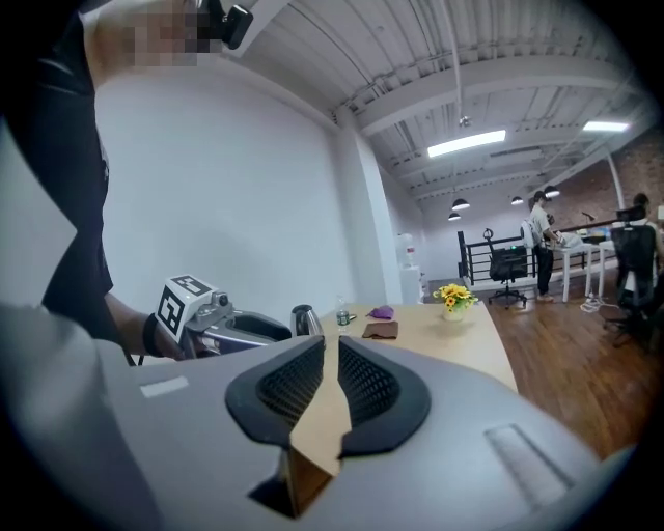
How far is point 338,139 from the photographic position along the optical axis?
1.548 m

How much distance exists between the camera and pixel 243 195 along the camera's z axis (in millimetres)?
790

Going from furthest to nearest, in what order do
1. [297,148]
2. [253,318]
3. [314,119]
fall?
[314,119] > [297,148] > [253,318]

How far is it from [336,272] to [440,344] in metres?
0.955

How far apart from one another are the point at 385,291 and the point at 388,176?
111.48 inches

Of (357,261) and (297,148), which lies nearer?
(297,148)

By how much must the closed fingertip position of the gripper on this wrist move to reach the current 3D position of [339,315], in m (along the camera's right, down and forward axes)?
(0.039, 0.217, 0.665)

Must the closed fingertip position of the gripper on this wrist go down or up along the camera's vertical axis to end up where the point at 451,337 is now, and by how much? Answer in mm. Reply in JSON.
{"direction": "down", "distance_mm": 260}

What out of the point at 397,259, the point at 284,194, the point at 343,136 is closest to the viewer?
the point at 284,194

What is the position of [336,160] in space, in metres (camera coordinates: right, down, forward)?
(0.036, -1.143, 1.573)

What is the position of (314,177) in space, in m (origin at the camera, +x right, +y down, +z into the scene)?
(-0.162, -0.738, 1.266)

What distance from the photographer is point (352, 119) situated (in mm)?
1496

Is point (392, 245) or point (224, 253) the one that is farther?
point (392, 245)

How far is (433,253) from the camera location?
4999 millimetres

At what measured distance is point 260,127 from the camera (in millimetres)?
879

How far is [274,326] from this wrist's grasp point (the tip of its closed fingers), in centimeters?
15.2

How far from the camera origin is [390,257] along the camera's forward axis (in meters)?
1.657

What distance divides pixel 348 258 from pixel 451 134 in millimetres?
3050

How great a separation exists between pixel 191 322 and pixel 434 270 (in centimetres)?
614.3

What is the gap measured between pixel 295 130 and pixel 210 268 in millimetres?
1333

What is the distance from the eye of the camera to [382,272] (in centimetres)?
144.5

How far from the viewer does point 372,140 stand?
7.359 feet

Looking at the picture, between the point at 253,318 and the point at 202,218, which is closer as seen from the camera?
the point at 253,318

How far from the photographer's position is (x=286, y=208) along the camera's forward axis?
1.019 meters

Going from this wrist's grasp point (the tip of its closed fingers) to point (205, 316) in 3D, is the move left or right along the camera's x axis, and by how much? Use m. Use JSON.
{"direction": "left", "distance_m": 0.172}

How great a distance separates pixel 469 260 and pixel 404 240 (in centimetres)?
201.9

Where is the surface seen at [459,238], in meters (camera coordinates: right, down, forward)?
(3.347, -0.654, 3.513)
